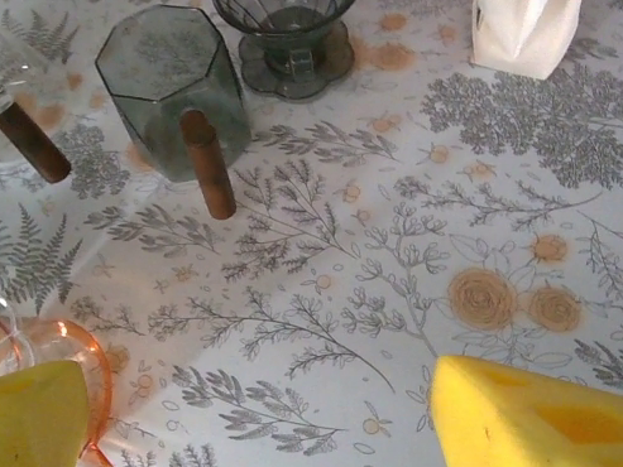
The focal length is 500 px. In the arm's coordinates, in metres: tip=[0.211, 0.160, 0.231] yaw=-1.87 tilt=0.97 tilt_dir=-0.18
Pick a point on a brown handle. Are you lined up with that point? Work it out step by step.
Brown handle: at (14, 121)
Spot straight below the gripper: (323, 442)
Error right in the picture ≈ -0.182 m
Error up in the picture ≈ 0.192 m
Picture right, in the arm's axes = (cos(yaw), sin(yaw)) = (cos(-1.87), sin(-1.87)) = (-0.295, -0.956)
Picture up, in the arm's axes = (-sin(yaw), cos(yaw)) = (0.956, -0.295)
Move = error right · picture right + error up · picture up = -0.182 · (-0.295, -0.956) + 0.192 · (0.956, -0.295) = (0.237, 0.117) m
Goal = tip + move = (0.211, 0.160) + (0.237, 0.117) = (0.448, 0.277) m
Length of the move = √(0.237² + 0.117²) = 0.264 m
Lined up (within 0.02 m)? 0.264 ≥ 0.02, so no
